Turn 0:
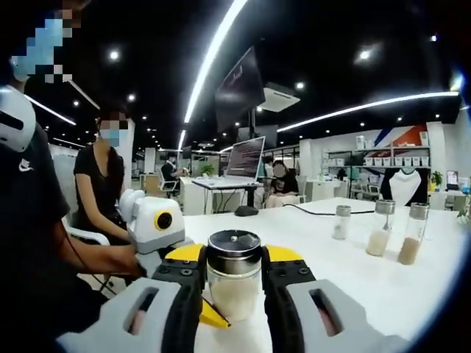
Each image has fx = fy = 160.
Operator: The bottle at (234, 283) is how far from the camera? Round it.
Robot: Looking through the camera, the bottle at (234, 283) is about 0.1 metres away.
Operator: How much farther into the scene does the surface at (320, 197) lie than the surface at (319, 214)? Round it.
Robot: Depth-wise, the surface at (320, 197) exceeds the surface at (319, 214) by 2.5 metres.
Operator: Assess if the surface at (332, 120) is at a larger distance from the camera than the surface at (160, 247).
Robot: Yes
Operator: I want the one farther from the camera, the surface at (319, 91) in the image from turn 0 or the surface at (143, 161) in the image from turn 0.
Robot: Checking the surface at (319, 91) in the image from turn 0 against the surface at (143, 161) in the image from turn 0, the farther from the camera turns out to be the surface at (143, 161) in the image from turn 0.
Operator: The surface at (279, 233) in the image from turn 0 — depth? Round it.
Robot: The surface at (279, 233) in the image from turn 0 sits 0.4 metres from the camera.
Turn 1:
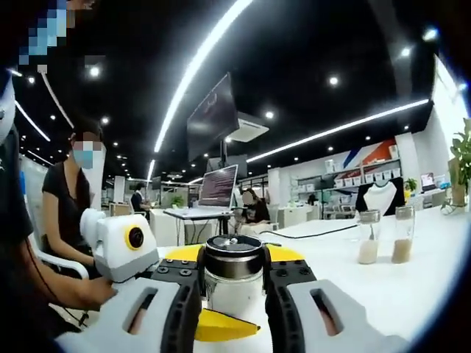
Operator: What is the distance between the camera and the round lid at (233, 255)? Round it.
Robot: In this image, the depth of the round lid at (233, 255) is roughly 0.1 metres.
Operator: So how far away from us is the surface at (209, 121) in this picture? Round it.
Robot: From the lens, the surface at (209, 121) is about 0.9 metres away.
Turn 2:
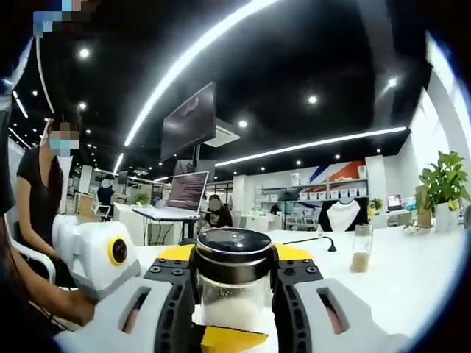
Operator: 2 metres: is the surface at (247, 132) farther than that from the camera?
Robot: Yes
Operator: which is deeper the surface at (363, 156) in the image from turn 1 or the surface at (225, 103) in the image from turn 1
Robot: Between the surface at (363, 156) in the image from turn 1 and the surface at (225, 103) in the image from turn 1, the one lying at greater depth is the surface at (363, 156) in the image from turn 1.
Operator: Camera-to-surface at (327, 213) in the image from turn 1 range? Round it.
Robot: The distance from the camera to the surface at (327, 213) in the image from turn 1 is 3.9 metres.
